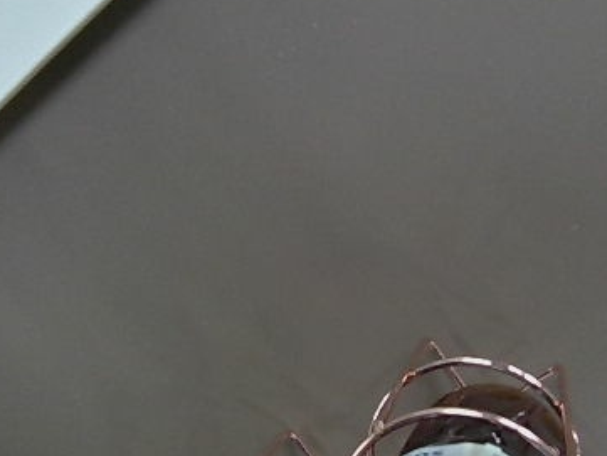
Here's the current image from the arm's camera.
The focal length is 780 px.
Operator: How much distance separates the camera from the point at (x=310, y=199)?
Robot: 37.0 centimeters
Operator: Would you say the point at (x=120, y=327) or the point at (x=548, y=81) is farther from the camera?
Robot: the point at (x=120, y=327)
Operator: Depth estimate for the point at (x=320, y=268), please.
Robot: 37.4 centimeters
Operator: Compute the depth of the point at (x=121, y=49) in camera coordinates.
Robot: 37.7 centimeters
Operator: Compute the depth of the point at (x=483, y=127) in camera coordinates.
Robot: 34.8 centimeters
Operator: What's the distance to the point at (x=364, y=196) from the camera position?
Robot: 36.4 centimeters
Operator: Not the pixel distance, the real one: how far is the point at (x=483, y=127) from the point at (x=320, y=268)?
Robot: 10.0 centimeters
